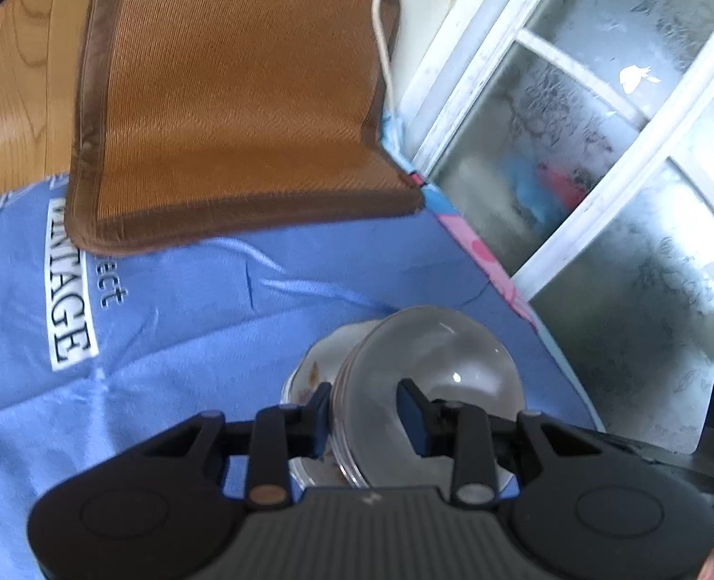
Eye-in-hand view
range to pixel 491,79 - 42.7 centimeters.
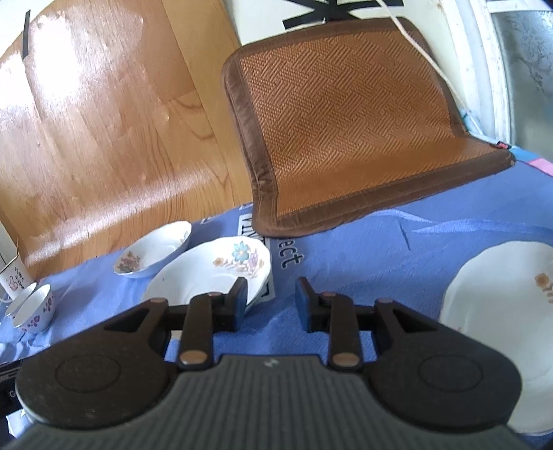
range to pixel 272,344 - 13.8 centimeters.
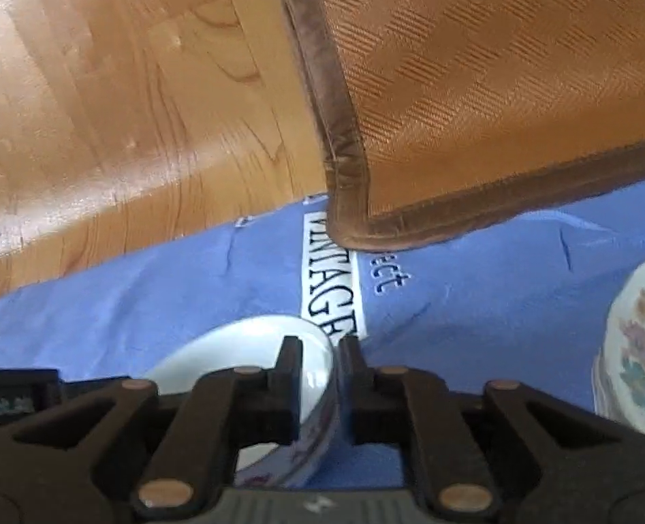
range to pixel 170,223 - 47.3 centimeters.
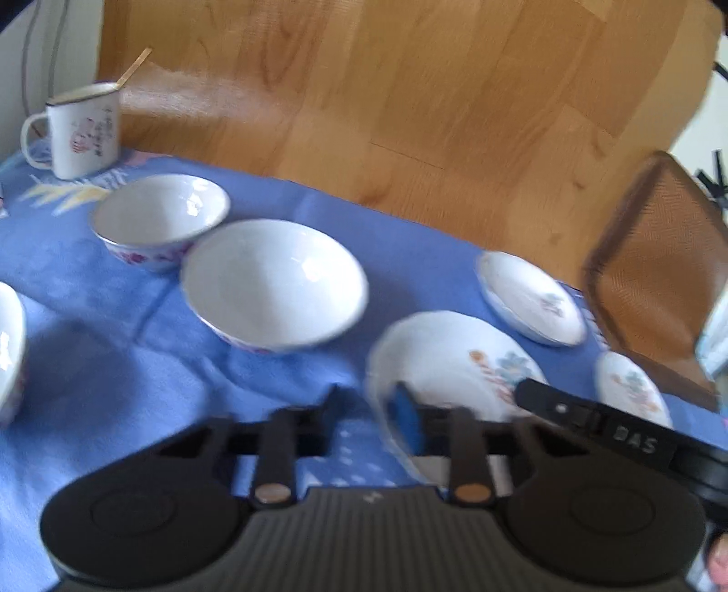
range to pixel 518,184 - 35.1 centimeters.
